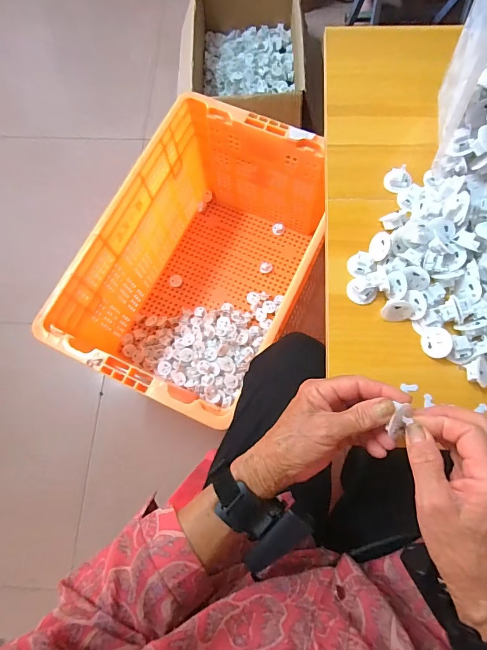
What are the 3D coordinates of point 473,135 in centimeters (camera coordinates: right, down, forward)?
(25.1, -20.7, 40.3)

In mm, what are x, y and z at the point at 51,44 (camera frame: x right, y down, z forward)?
(-742, -1082, 1430)

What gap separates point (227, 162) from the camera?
873 mm

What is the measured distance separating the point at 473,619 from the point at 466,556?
49mm

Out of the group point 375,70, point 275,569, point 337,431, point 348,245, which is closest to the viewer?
point 337,431

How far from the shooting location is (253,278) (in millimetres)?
974

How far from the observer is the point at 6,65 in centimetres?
144.2

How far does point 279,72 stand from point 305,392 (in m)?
1.161

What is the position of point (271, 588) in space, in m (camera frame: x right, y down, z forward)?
(0.024, 0.233, 0.323)

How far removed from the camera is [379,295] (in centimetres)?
42.9

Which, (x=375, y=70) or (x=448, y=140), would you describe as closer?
(x=448, y=140)

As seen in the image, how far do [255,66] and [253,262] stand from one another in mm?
636

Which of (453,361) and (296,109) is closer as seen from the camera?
(453,361)

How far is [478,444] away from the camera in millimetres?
275

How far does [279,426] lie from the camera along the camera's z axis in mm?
331

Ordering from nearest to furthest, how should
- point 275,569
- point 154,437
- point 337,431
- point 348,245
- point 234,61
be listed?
point 337,431
point 275,569
point 348,245
point 154,437
point 234,61

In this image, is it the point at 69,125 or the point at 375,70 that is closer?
the point at 375,70

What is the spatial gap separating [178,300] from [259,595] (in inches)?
28.87

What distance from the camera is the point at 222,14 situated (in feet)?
3.815

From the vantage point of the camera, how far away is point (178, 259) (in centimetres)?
99.2

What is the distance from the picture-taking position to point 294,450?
31.2cm

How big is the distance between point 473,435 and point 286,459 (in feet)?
0.479

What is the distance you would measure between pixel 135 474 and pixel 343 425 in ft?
2.341
